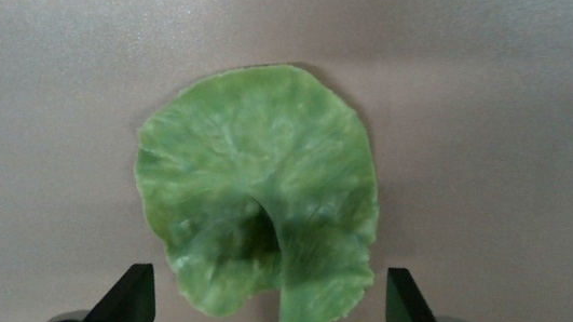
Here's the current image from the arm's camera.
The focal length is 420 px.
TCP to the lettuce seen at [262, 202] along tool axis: 1.0in
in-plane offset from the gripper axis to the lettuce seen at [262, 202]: left: 0.2in, then up: 1.1in
